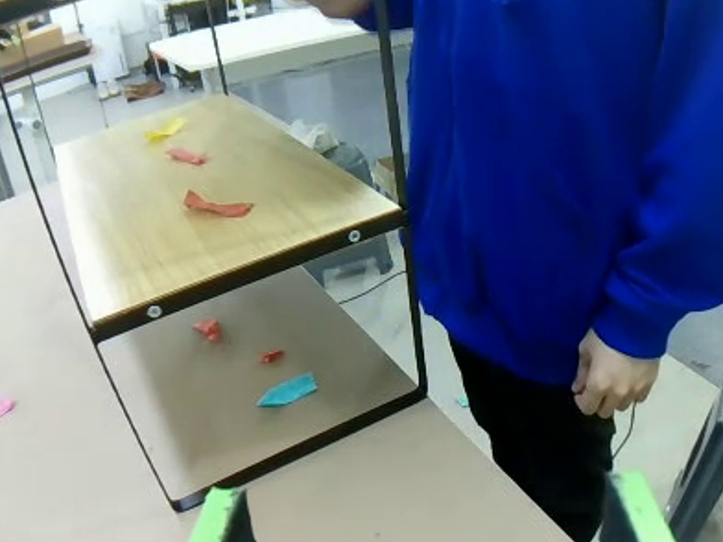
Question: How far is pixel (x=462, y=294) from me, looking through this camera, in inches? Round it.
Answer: 27 inches

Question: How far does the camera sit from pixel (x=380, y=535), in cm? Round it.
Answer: 40 centimetres

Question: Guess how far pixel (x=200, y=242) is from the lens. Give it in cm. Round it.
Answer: 42 centimetres

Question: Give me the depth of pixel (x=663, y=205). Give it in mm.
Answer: 480 millimetres

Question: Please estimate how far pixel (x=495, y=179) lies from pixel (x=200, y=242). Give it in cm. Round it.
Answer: 29 centimetres

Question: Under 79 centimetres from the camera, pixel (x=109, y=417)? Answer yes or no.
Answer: yes

